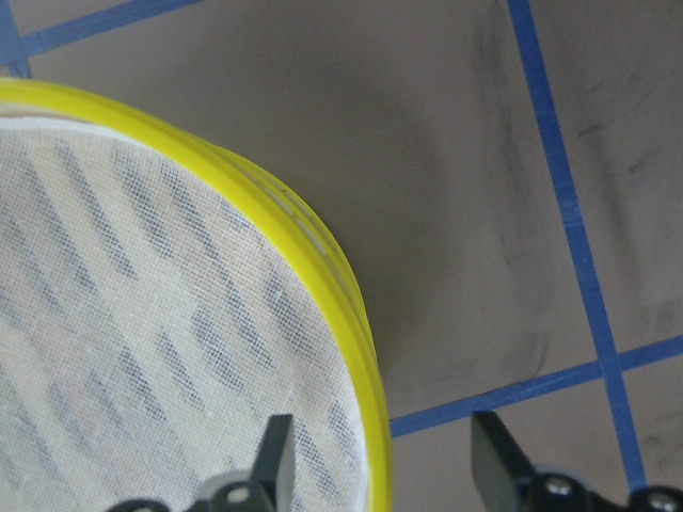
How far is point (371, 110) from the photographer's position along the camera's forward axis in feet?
0.788

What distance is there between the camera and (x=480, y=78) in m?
0.239

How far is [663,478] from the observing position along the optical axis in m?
0.260

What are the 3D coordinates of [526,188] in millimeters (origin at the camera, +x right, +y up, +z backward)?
(89, 32, -244)

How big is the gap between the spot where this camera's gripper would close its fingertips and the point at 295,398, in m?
0.031

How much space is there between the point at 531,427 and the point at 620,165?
14.0 cm

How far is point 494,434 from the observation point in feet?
0.447

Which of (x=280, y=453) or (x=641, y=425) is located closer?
(x=280, y=453)

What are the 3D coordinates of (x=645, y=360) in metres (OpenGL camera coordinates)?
(0.153, -0.055, -0.254)

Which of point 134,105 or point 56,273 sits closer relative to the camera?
point 56,273

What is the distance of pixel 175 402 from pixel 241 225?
2.53 inches

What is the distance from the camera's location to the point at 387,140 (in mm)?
242

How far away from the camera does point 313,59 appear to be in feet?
0.779

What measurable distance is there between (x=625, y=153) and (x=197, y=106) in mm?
211

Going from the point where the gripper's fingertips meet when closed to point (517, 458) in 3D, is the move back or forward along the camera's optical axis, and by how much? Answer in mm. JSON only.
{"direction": "back", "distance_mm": 36}

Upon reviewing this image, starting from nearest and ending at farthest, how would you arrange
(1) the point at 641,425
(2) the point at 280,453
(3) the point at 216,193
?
(2) the point at 280,453
(3) the point at 216,193
(1) the point at 641,425

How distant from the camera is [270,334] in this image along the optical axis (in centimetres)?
16.0

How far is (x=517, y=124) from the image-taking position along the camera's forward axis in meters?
0.241

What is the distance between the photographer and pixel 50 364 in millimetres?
163

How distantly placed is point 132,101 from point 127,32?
1.28 inches

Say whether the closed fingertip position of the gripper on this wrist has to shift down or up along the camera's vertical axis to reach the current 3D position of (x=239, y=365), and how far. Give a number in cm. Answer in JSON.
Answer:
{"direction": "up", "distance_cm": 2.3}

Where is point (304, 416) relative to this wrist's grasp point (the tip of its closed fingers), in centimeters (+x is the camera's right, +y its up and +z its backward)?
(-2.5, 0.6, -0.3)

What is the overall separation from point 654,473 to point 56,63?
0.370m

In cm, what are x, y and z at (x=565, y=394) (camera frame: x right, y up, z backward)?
(11.3, -7.3, -25.5)

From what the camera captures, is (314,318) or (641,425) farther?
(641,425)

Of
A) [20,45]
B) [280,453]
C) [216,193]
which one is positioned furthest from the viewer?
[20,45]

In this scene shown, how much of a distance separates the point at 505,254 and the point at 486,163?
0.046 metres
